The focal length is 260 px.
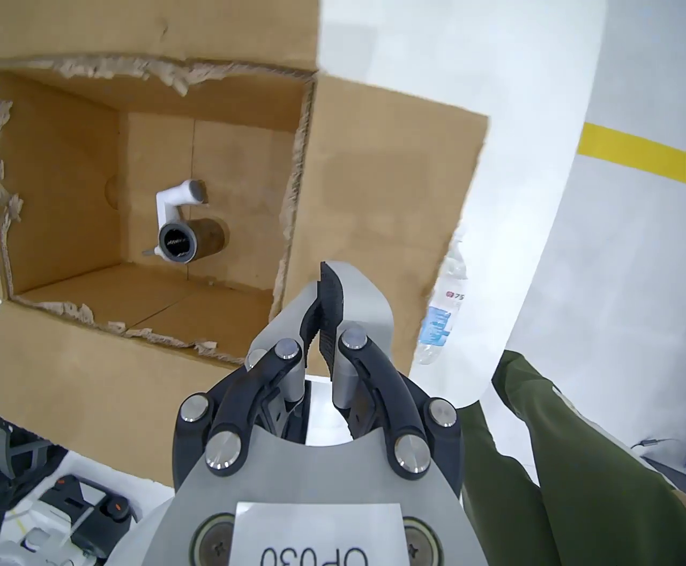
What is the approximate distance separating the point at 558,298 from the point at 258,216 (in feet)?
3.647

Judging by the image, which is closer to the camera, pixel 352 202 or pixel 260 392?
pixel 260 392

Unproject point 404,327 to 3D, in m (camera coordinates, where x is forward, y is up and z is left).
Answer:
(0.210, -0.040, -0.064)

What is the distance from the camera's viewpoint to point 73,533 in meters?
1.293

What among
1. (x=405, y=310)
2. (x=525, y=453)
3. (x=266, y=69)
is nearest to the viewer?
(x=266, y=69)

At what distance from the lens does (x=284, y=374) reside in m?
0.083

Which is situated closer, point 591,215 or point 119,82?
point 119,82

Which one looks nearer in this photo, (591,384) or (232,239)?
(232,239)

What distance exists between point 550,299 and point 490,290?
32.75 inches

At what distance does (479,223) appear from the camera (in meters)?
0.313

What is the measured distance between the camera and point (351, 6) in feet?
0.872

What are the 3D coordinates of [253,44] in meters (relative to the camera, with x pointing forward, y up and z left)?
(0.148, 0.143, 0.043)

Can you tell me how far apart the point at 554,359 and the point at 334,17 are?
4.183 ft

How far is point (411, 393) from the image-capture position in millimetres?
77

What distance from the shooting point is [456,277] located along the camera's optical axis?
0.292 metres

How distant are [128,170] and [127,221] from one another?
0.237 ft

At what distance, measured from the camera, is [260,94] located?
0.639 ft

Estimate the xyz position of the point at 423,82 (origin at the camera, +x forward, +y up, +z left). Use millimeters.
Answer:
(280, 228, -115)

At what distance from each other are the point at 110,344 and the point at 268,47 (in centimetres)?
27.9

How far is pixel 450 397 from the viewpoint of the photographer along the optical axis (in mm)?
387

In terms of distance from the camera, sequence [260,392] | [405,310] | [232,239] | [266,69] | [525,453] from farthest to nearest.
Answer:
[525,453] > [232,239] > [405,310] > [266,69] > [260,392]

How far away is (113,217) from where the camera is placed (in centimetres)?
36.2

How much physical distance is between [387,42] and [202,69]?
0.229 m
